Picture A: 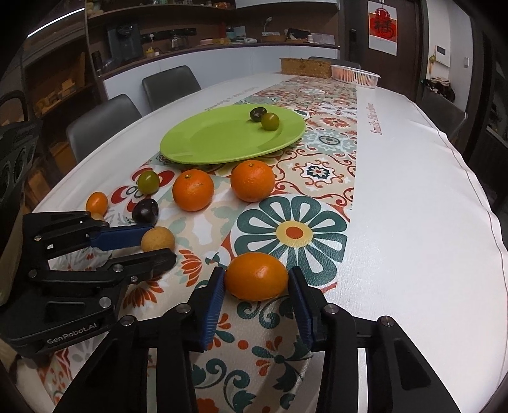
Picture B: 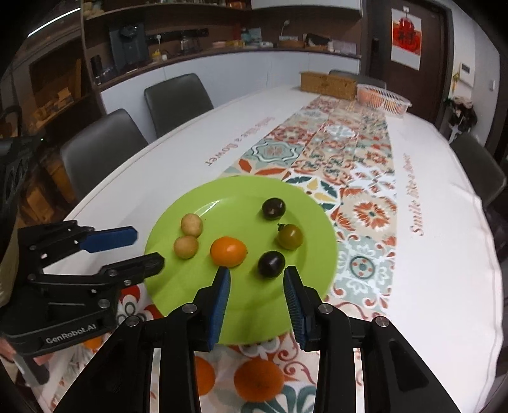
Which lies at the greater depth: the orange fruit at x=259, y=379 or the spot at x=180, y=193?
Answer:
spot at x=180, y=193
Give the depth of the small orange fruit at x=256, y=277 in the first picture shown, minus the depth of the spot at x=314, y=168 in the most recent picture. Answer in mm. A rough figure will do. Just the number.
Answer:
-220
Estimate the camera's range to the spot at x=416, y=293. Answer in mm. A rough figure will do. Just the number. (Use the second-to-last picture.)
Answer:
108
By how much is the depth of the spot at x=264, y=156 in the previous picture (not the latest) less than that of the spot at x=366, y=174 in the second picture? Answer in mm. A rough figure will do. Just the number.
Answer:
76
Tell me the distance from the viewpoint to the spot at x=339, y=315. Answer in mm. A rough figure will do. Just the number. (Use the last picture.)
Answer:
71
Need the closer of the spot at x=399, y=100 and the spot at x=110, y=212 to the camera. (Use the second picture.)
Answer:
spot at x=110, y=212
